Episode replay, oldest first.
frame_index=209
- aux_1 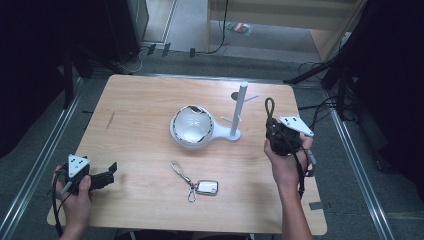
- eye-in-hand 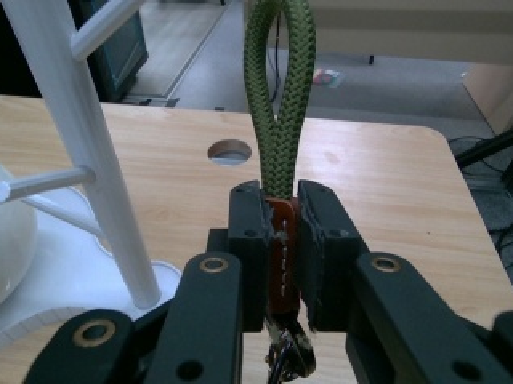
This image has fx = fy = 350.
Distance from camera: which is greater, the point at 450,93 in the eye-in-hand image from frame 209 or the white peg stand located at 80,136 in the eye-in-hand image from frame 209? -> The point at 450,93 in the eye-in-hand image from frame 209
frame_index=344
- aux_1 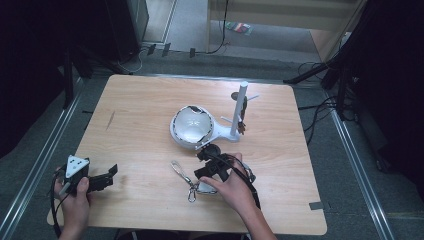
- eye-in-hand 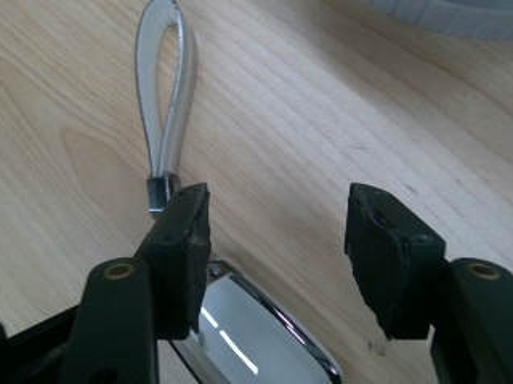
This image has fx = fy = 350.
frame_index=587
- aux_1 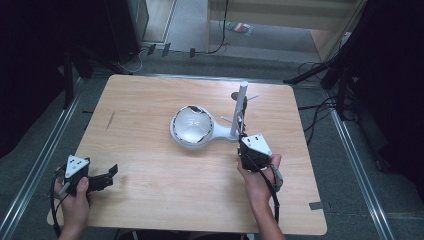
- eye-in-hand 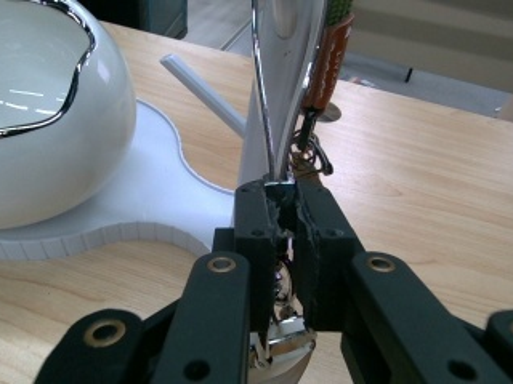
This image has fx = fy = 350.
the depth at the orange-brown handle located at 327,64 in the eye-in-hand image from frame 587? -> About 12.5 cm
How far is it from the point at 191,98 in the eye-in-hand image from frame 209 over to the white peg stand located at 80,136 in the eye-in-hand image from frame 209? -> About 170.0 cm
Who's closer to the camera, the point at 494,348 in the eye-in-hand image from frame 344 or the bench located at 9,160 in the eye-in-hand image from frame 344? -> The point at 494,348 in the eye-in-hand image from frame 344
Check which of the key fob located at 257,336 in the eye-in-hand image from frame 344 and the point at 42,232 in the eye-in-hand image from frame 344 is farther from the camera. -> The point at 42,232 in the eye-in-hand image from frame 344
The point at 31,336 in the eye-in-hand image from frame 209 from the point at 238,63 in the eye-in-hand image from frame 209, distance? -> About 203.0 cm
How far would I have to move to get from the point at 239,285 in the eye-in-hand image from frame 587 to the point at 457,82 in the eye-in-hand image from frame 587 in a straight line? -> About 254.5 cm
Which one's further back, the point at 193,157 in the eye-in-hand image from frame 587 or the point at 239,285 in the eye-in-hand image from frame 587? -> The point at 193,157 in the eye-in-hand image from frame 587
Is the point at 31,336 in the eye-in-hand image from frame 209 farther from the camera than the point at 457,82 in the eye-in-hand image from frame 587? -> Nope
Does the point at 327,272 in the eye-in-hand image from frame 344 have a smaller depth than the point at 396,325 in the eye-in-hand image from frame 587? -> Nope
